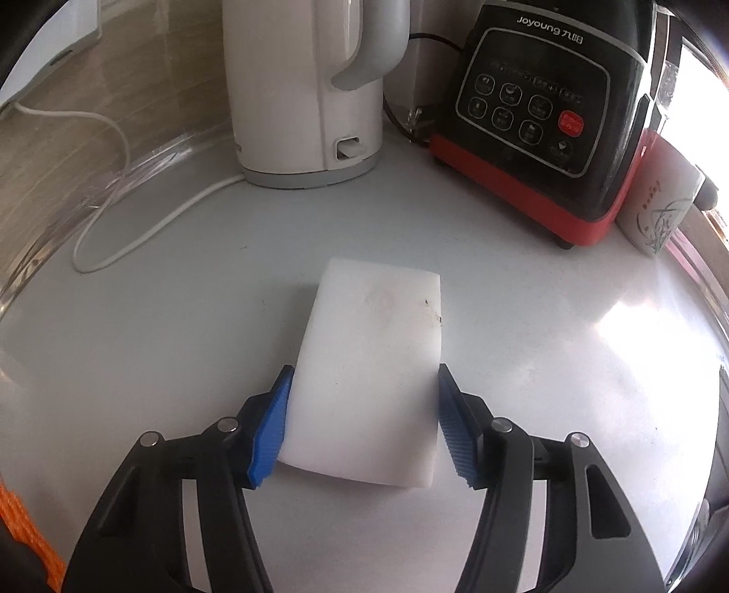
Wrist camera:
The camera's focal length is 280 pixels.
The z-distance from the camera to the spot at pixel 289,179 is 210 millimeters.
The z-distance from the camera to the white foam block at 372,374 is 107 millimeters.
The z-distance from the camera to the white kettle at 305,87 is 150 millimeters.
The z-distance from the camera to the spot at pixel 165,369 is 123 millimeters.
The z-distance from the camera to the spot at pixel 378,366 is 109 millimeters.
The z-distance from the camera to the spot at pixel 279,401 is 93 millimeters.
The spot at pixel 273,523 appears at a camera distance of 86 millimeters.
